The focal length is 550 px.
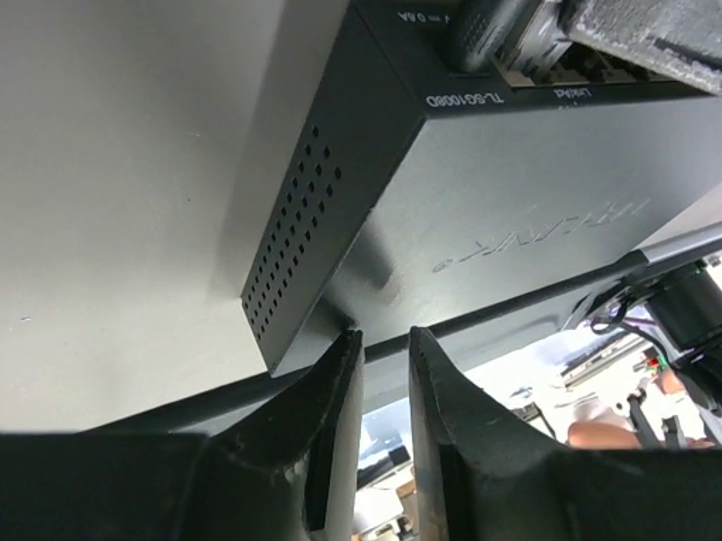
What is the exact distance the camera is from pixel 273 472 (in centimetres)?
4.1

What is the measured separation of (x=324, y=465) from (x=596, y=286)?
0.387 meters

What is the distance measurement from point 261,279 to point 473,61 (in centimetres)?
8.3

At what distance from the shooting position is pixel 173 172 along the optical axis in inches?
4.11

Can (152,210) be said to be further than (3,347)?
No

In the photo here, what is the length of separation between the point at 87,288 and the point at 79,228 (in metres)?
0.023

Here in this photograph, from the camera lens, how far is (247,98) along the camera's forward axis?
0.315 ft

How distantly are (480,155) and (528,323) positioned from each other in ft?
1.089

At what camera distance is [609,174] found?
0.140m

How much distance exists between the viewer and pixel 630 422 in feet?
4.673

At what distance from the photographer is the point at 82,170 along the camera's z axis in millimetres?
95

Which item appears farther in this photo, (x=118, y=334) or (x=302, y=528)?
(x=118, y=334)

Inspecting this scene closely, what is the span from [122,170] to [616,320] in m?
0.437

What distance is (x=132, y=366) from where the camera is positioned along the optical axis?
0.173 metres

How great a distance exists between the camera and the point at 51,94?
3.13 inches

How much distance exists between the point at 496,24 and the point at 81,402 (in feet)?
0.554

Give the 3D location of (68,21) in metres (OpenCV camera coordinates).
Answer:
(-0.037, -0.032, 0.071)

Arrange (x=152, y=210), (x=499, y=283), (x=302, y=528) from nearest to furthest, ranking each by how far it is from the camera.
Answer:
(x=302, y=528), (x=152, y=210), (x=499, y=283)

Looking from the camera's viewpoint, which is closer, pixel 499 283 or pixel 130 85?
pixel 130 85

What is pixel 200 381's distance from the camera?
0.702 feet

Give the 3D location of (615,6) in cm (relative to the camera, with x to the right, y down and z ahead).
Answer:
(3.8, -4.0, 8.2)

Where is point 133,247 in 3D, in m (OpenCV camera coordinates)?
(-0.049, -0.005, 0.120)

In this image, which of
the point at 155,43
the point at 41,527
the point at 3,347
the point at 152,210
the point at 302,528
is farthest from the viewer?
the point at 3,347
